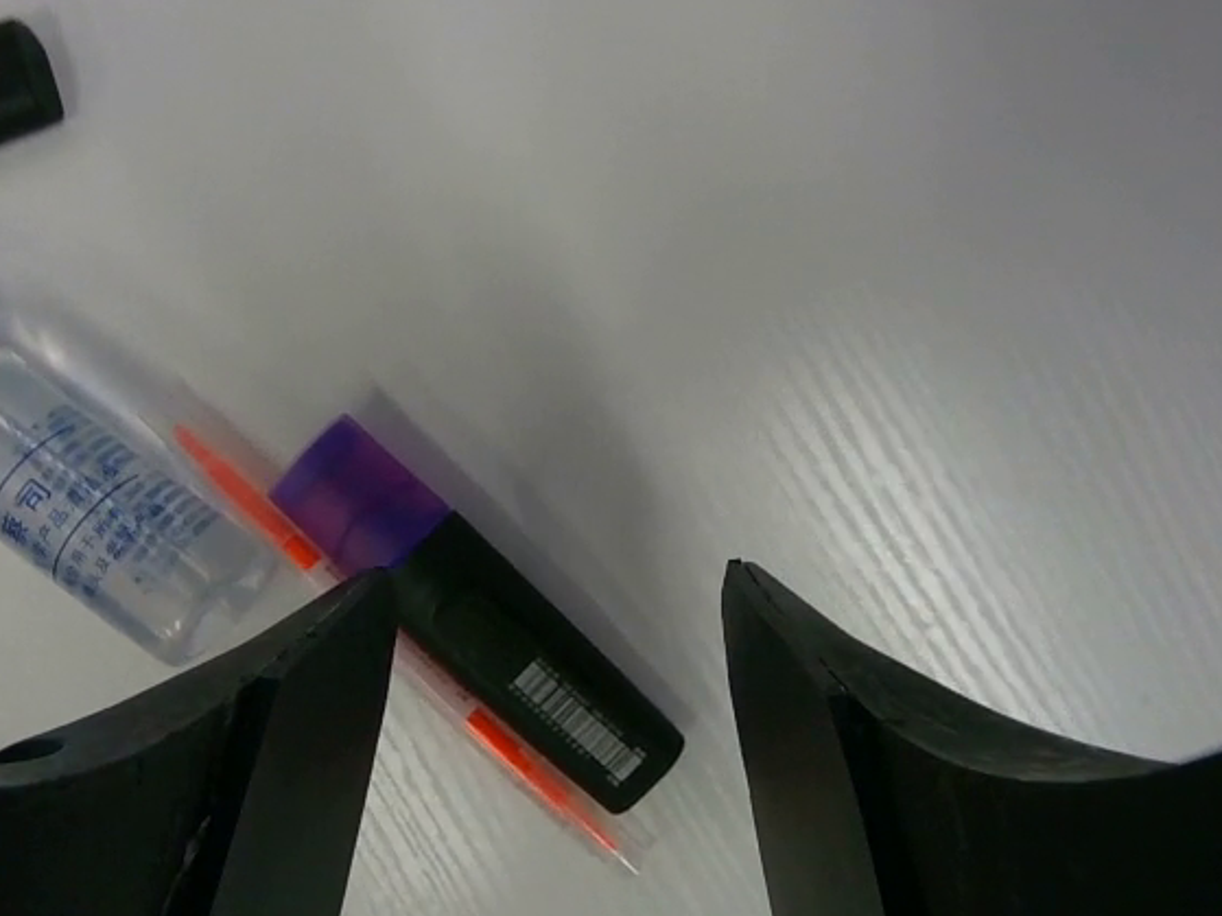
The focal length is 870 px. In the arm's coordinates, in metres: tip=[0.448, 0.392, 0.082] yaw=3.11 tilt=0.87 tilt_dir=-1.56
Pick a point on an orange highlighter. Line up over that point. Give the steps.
Orange highlighter: at (551, 790)
Where the gripper would land: (577, 555)
Error right in the picture ≈ -0.006 m
Error up in the picture ≈ -0.054 m
Picture right, in the arm's axes = (cos(yaw), sin(yaw)) = (cos(3.11), sin(3.11)) = (-1.000, 0.032)
Picture up, in the arm's axes = (-sin(yaw), cos(yaw)) = (-0.032, -1.000)
Move = error right * picture right + error up * picture up = -0.006 * (-1.000, 0.032) + (-0.054) * (-0.032, -1.000) = (0.008, 0.054) m
Target = tip + move = (0.448, 0.392) + (0.008, 0.054) = (0.456, 0.446) m
Length of the move = sqrt(0.008^2 + 0.054^2) = 0.055 m
Already lined up (within 0.02 m)? 0.055 >= 0.02, so no
